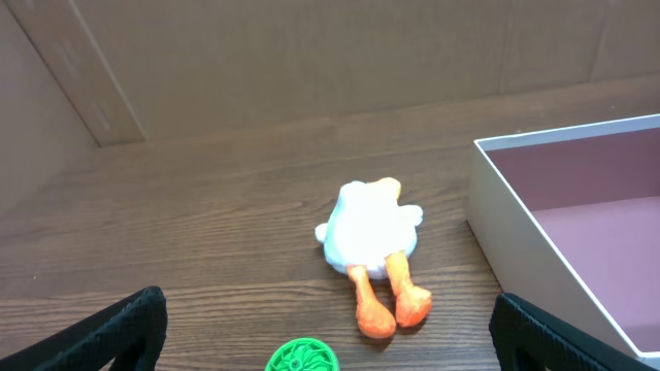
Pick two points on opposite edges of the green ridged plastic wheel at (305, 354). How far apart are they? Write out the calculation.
True size ≈ 4.3 cm
Edges: (273, 354), (334, 354)
Apparent size = 334 - 273 = 61 px
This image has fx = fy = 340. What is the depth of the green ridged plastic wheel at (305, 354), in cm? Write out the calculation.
Distance from the camera = focal length × true size / apparent size = 340 × 4.3 / 61 = 24.0 cm
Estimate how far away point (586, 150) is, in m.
0.288
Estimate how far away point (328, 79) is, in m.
0.573
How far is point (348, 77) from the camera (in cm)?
56.9
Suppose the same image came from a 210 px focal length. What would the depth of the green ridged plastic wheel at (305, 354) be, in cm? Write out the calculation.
Distance from the camera = focal length × true size / apparent size = 210 × 4.3 / 61 = 14.8 cm
